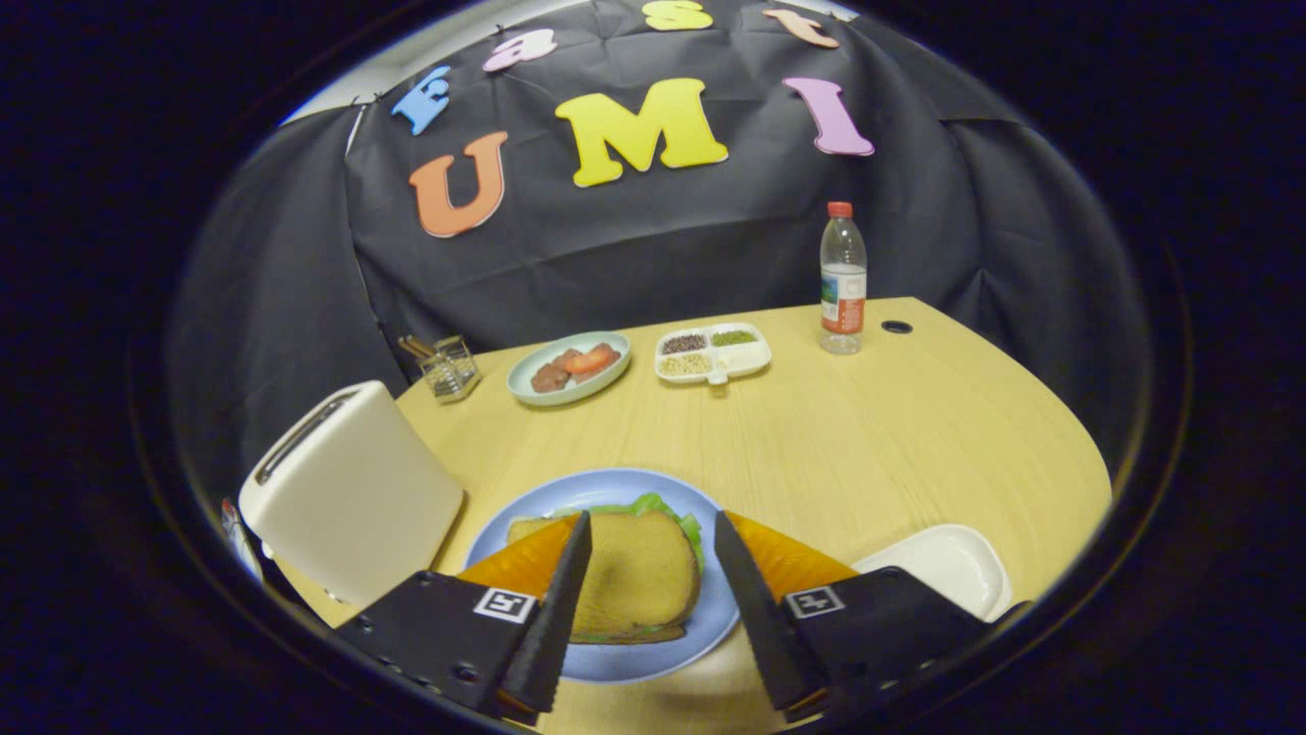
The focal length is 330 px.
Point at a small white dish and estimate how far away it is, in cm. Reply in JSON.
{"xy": [583, 340], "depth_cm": 56.7}
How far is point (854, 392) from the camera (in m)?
0.339
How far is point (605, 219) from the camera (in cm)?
65.1
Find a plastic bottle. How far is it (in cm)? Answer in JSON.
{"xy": [841, 241], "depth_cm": 33.4}
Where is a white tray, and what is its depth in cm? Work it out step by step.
Pixel: (737, 360)
Opposite edges: (654, 364), (768, 346)
Span in pixels = sqrt((768 - 654)^2 + (364 - 346)^2) = 115 px
Real span ≈ 16.3 cm
Distance = focal length * real span / span in pixels = 330 * 16.3 / 115 = 46.8 cm
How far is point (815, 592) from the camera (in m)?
0.063
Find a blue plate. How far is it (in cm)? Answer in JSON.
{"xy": [596, 491], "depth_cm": 24.7}
